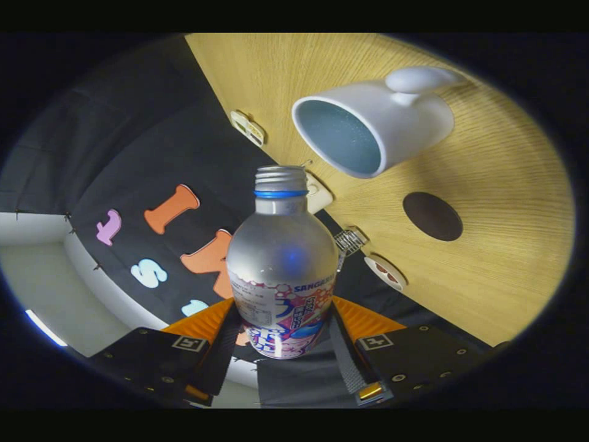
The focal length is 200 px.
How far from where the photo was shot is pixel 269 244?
3.65 inches

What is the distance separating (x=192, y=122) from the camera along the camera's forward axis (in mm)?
683

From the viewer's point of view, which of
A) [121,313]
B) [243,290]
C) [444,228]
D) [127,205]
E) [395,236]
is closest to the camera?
[243,290]

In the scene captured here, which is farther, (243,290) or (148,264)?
(148,264)

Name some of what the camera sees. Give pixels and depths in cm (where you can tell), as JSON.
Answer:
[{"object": "wooden table", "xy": [492, 245]}, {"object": "white ceramic cup", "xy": [370, 126]}, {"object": "frosted silver metal bottle", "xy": [281, 258], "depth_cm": 9.0}, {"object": "dark round coaster", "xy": [432, 216], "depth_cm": 20.1}]

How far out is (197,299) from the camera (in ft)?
2.679

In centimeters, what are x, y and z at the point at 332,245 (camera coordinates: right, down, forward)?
(2.1, 1.5, 10.7)

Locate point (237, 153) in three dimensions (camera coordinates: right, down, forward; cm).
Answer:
(-22.5, -31.7, 74.5)

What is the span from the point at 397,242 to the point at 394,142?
1.051ft

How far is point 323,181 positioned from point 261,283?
38.1 cm

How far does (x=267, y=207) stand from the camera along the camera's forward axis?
0.100 metres

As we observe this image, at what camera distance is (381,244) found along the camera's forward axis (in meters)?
0.433

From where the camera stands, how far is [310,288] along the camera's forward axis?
0.095 metres

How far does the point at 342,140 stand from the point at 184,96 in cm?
88.5

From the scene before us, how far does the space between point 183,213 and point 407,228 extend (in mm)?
796

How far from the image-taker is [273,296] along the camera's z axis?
0.093 meters

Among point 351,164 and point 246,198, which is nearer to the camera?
point 351,164

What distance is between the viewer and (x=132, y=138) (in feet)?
1.980
